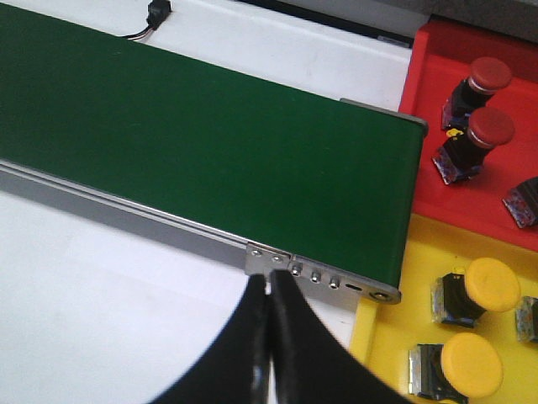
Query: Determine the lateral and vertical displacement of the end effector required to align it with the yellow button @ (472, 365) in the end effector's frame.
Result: 0.123 m right, 0.120 m down
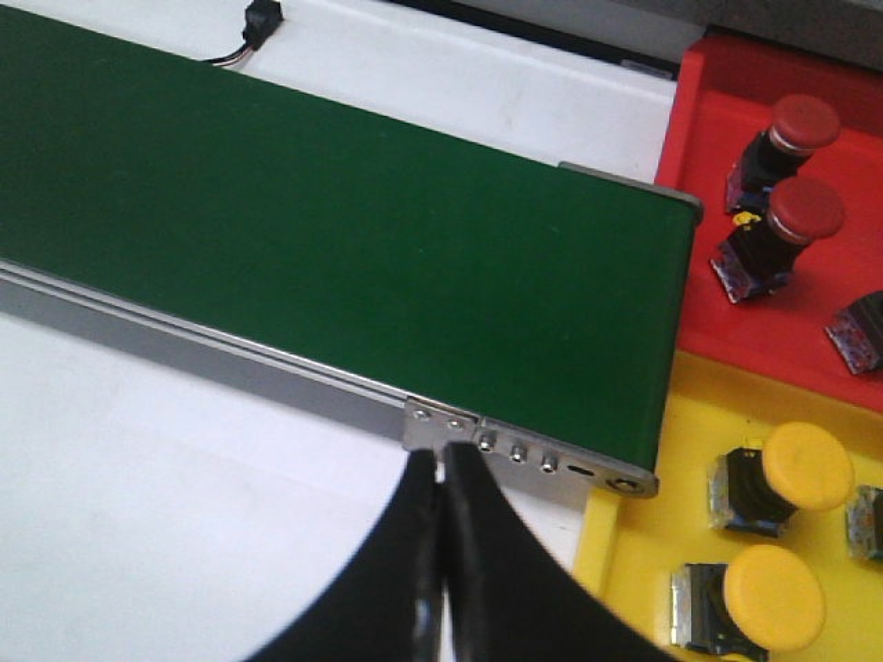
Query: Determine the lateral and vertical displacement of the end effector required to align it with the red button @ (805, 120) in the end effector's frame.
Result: 0.198 m right, 0.039 m up
